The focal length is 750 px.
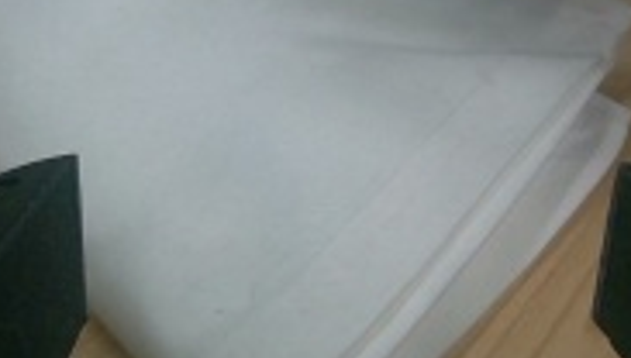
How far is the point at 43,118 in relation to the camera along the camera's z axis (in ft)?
0.54

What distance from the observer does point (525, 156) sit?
186 mm

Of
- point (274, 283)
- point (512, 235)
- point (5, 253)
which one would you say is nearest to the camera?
point (5, 253)

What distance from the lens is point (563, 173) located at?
0.21m

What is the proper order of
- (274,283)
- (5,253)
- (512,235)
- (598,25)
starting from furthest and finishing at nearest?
1. (598,25)
2. (512,235)
3. (274,283)
4. (5,253)

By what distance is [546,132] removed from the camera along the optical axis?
19.4 cm

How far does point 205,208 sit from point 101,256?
2.3cm

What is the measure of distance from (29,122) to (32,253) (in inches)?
3.66

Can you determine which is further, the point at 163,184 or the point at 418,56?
the point at 418,56

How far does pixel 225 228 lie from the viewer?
154 mm

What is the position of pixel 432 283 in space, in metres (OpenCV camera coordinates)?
(0.024, 0.022, 0.158)

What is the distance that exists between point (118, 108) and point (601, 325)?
4.38 inches

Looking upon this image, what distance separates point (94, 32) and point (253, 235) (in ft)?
0.22

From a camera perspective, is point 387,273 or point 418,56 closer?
point 387,273

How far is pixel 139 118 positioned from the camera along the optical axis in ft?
0.55

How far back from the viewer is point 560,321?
183 millimetres

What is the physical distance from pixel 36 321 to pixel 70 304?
11 millimetres

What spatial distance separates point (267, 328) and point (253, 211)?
1.05 inches

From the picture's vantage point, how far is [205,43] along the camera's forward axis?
189 millimetres

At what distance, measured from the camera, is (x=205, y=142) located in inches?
6.58

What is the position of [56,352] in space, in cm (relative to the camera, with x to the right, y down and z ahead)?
(-3.1, 2.1, 8.8)

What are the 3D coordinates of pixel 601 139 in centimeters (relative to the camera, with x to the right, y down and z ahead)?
(8.3, -1.2, 22.3)

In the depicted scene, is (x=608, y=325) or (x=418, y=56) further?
(x=418, y=56)
